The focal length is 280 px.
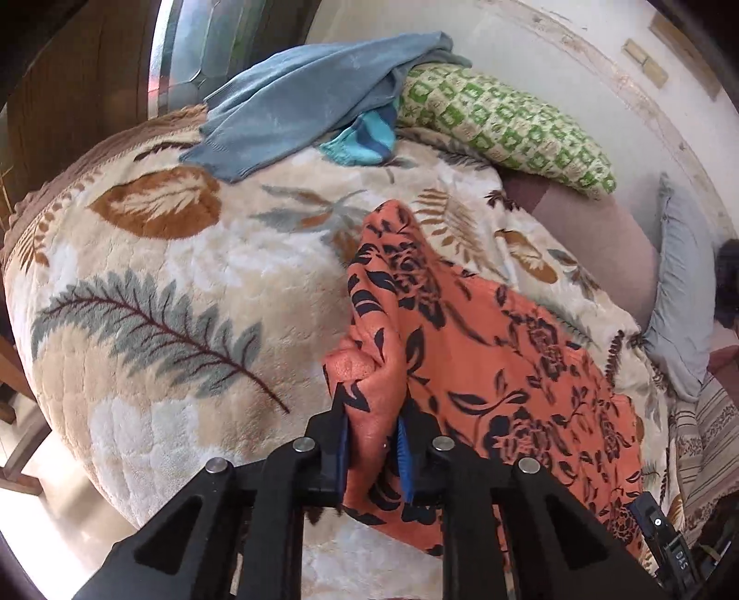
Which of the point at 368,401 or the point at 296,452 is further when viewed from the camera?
the point at 368,401

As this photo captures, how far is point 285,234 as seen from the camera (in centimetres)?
23.2

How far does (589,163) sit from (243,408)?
682 millimetres

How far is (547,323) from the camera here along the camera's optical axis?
27.3cm

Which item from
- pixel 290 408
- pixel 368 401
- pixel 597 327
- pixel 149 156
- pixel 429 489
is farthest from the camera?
pixel 597 327

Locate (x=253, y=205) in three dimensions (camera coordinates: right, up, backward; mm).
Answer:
(-112, 109, -243)

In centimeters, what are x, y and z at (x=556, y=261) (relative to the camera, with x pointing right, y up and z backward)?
(37.7, 11.2, -47.1)

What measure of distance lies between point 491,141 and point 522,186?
0.155 m

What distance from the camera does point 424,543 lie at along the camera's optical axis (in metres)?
0.109

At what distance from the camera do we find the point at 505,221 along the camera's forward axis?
0.439 metres

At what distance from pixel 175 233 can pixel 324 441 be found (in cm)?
21.7

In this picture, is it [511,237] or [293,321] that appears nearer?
[293,321]

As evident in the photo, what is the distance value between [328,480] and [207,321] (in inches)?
5.80

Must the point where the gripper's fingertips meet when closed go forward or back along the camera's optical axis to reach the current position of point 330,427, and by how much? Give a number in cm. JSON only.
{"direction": "back", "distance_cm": 4.2}

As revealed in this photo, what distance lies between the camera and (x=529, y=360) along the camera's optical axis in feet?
0.733

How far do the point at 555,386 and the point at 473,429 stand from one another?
0.129 meters

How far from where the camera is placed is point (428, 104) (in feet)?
1.329

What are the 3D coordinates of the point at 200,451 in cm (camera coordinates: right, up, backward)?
(-9.6, -7.7, -12.8)

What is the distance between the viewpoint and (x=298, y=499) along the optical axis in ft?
0.199

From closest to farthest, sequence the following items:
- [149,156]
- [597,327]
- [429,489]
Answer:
[429,489] < [149,156] < [597,327]

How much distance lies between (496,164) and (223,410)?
615mm

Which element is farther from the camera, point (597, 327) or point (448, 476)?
point (597, 327)

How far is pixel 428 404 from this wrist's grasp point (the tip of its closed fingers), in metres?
0.050

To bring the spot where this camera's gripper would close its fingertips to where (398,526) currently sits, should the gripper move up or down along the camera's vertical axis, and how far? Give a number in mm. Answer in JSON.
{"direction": "down", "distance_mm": 66}

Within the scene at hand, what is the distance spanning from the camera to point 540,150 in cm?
40.6

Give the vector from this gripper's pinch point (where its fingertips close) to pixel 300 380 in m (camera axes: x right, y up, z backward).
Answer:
(-0.042, -0.004, -0.039)

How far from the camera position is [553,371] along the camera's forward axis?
233mm
